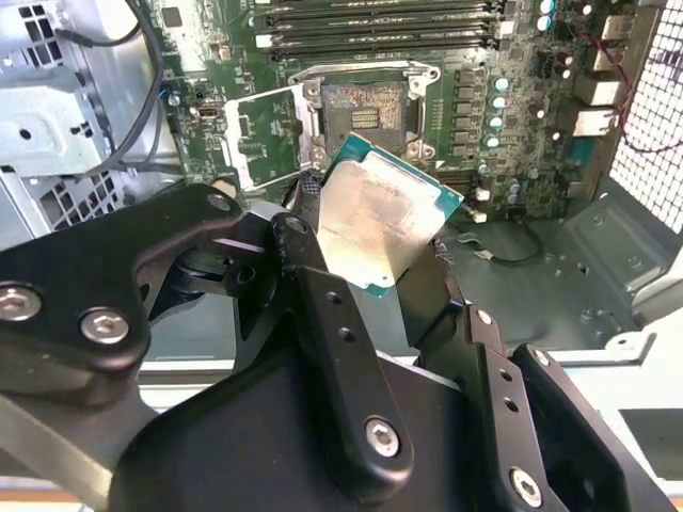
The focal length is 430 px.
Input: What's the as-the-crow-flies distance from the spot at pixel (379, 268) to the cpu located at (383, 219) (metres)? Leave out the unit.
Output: 0.021
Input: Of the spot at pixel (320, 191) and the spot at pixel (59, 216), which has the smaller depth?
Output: spot at pixel (320, 191)
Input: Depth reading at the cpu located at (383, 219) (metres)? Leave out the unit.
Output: 0.142
